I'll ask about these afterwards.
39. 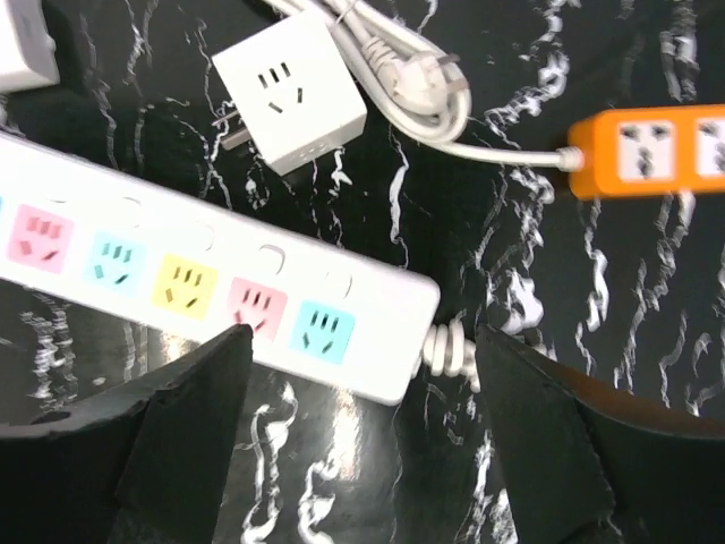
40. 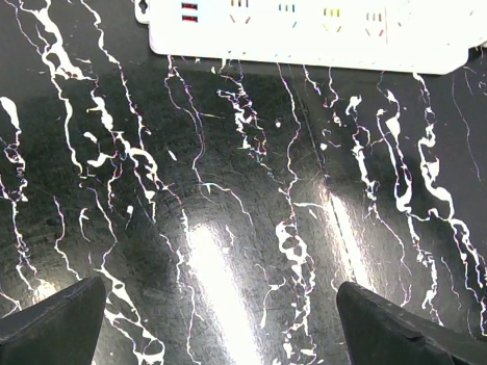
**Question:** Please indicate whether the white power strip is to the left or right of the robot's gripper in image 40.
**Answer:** Right.

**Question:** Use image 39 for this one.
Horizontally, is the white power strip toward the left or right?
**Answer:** Left.

